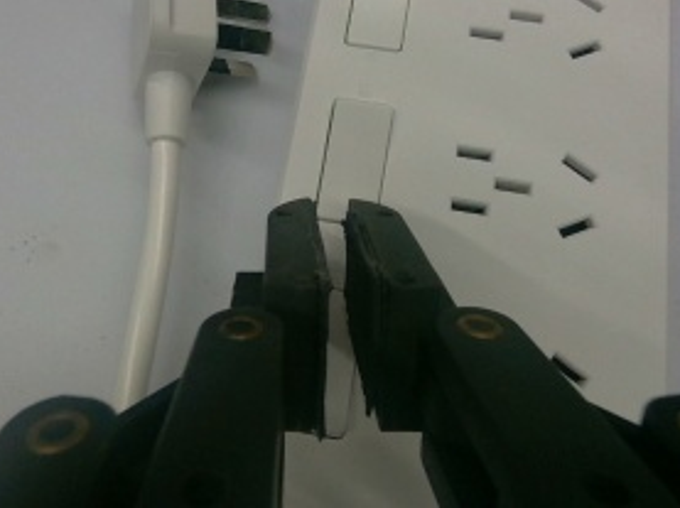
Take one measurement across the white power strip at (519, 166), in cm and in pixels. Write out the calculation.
Physical size ~ 8.2 cm
Edge pixels: (291, 163), (666, 168)
Size in the image = sqrt((666 - 291)**2 + (168 - 163)**2) = 375 px
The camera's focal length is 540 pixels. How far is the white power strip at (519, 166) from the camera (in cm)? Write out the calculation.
Depth = focal length * physical size / size in the image = 540 * 8.2 / 375 = 11.8 cm
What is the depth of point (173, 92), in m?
0.129
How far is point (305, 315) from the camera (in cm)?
7.0
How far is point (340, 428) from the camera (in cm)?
9.0
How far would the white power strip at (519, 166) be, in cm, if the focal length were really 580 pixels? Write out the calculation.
Depth = focal length * physical size / size in the image = 580 * 8.2 / 375 = 12.7 cm
